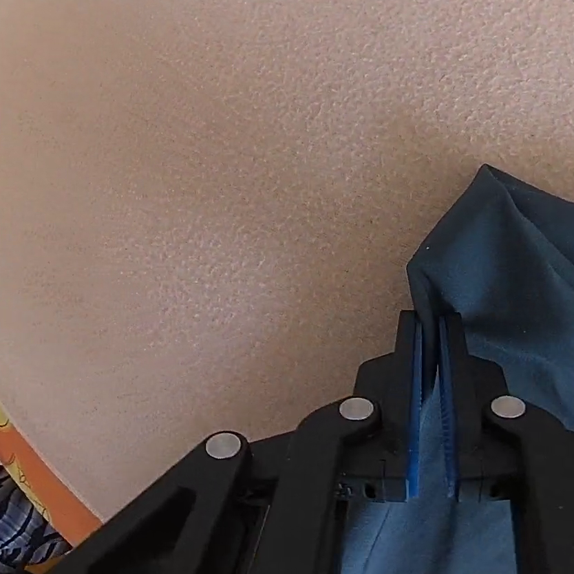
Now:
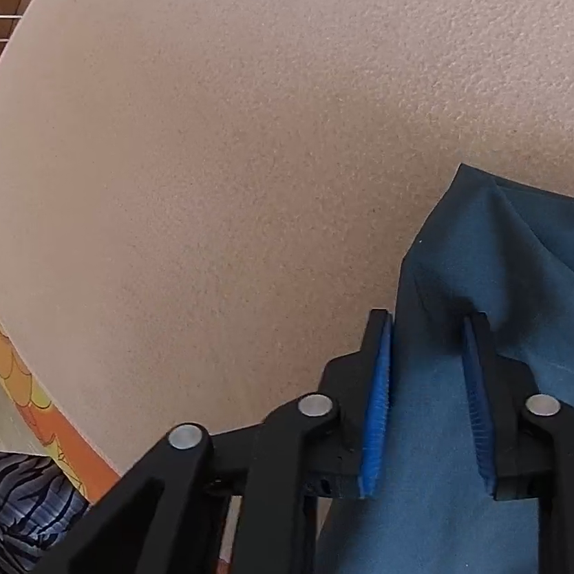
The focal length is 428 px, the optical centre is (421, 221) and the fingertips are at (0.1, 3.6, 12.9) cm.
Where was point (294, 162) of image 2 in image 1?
[277, 162]
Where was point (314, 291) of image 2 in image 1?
[301, 314]
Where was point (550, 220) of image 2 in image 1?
out of view
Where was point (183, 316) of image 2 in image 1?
[146, 336]
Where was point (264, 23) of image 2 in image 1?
[247, 2]
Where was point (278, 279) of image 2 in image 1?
[257, 298]
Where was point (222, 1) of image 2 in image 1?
out of view
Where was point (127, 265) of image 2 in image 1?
[86, 274]
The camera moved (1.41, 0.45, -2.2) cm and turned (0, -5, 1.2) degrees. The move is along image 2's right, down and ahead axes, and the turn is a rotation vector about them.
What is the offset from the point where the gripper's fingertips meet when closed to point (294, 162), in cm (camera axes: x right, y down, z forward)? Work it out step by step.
In image 1: (277, 162)
Lens distortion: small
Corrected for the turn = (277, 162) rotated by (0, 5, -1.2) degrees = (316, 166)
Shift in x = 316 - 294 = 22 px
Pixels from centre = 316 - 421 = -105 px
Depth = (focal length · move right - pixels from centre · move ahead) / shift = (428 · 1.41 - (-105) · (-2.2)) / 22 = (603.48 - 231) / 22 = 372.48 / 22 = 16.9 cm
Right of the camera ≈ -5.2 cm
Down from the camera ≈ -2.4 cm
Offset = (right, down, depth) - fingertips = (-5.2, -2.4, 16.9) - (0.1, 3.6, 12.9) = (-5.3, -6.0, 4.0) cm
Is that point where the fingertips would close? no
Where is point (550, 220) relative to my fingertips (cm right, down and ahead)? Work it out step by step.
In image 1: out of view, so can't triangulate
Depth by eye ≈ 14.3 cm
Right of the camera ≈ 4.5 cm
Down from the camera ≈ 0.0 cm
Offset = (right, down, depth) - fingertips = (4.5, 0.0, 14.3) - (0.1, 3.6, 12.9) = (4.4, -3.6, 1.4) cm
Is that point where the fingertips would close? no
